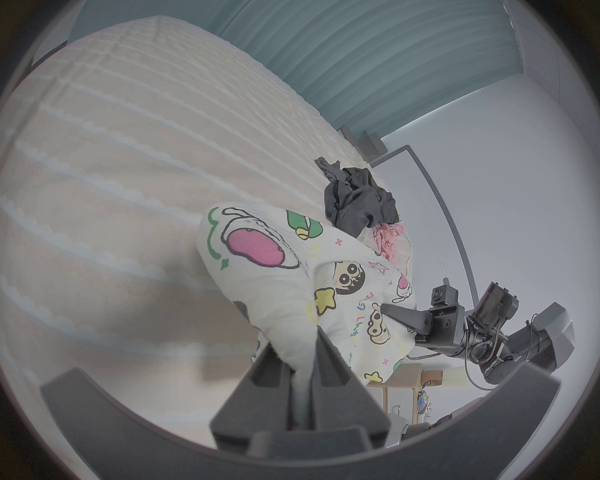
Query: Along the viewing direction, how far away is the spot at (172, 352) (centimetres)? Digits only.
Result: 11.5
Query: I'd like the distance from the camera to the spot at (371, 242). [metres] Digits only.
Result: 0.641
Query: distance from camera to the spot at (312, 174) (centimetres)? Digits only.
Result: 47.4
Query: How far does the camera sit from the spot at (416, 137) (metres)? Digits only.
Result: 1.157
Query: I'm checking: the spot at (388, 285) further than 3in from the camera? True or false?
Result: True.
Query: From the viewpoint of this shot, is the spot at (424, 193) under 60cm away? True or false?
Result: False.
